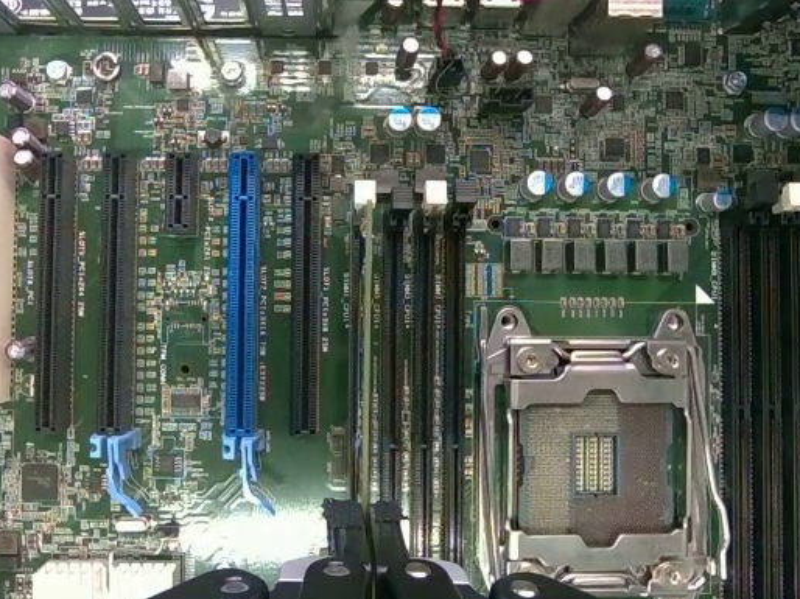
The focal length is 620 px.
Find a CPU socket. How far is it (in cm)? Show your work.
Location: (600, 500)
Opposite edges: (478, 461), (714, 465)
Span in the image = √((714 - 478)² + (465 - 461)²) = 236 px
Physical span ≈ 7.8 cm
Depth = focal length × physical span / span in the image = 620 × 7.8 / 236 = 20.5 cm
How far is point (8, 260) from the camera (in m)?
0.198
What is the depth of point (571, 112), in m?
0.206
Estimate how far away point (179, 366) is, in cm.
20.2
